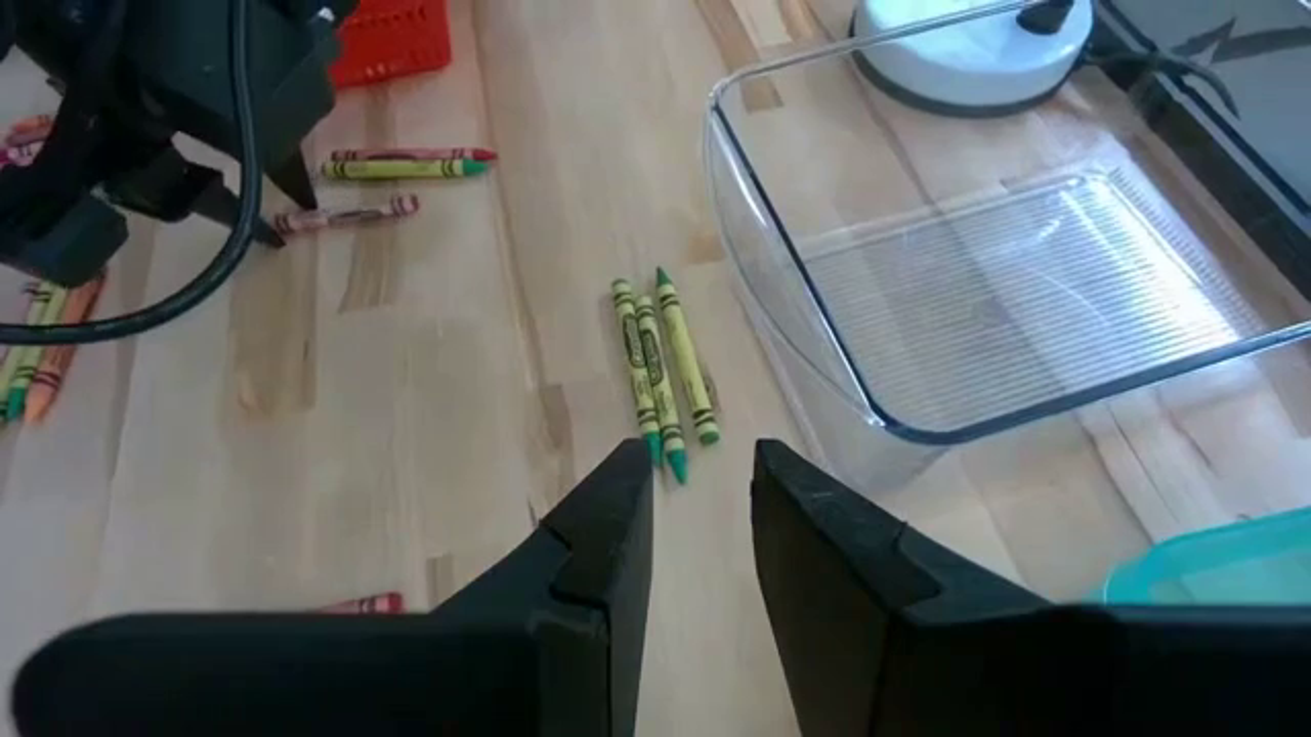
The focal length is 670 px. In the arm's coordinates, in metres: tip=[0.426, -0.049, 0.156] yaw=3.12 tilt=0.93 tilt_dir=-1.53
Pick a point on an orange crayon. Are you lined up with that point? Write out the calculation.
Orange crayon: at (48, 379)
Where the gripper would land if lowered straight down: (716, 648)
Offset right in the image ~ -0.304 m
Offset up in the image ~ 0.114 m
Image right, in the arm's axes = (cos(yaw), sin(yaw)) = (cos(3.12), sin(3.12)) = (-1.000, 0.022)
Image up, in the arm's axes = (-sin(yaw), cos(yaw)) = (-0.022, -1.000)
Move = offset right * image right + offset up * image up = -0.304 * (-1.000, 0.022) + 0.114 * (-0.022, -1.000) = (0.301, -0.121) m
New position = tip + move = (0.426, -0.049) + (0.301, -0.121) = (0.727, -0.170) m
Length of the move = sqrt(0.301**2 + (-0.121)**2) = 0.324 m
Lined up (within 0.02 m)? 0.324 >= 0.02, so no
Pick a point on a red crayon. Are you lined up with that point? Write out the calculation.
Red crayon: at (349, 154)
Where the gripper would land if lowered straight down: (716, 648)
Offset right in the image ~ -0.188 m
Offset up in the image ~ 0.250 m
Image right, in the arm's axes = (cos(yaw), sin(yaw)) = (cos(3.12), sin(3.12)) = (-1.000, 0.022)
Image up, in the arm's axes = (-sin(yaw), cos(yaw)) = (-0.022, -1.000)
Move = offset right * image right + offset up * image up = -0.188 * (-1.000, 0.022) + 0.250 * (-0.022, -1.000) = (0.182, -0.254) m
New position = tip + move = (0.426, -0.049) + (0.182, -0.254) = (0.608, -0.303) m
Length of the move = sqrt(0.182**2 + (-0.254)**2) = 0.312 m
Lined up (within 0.02 m)? 0.312 >= 0.02, so no
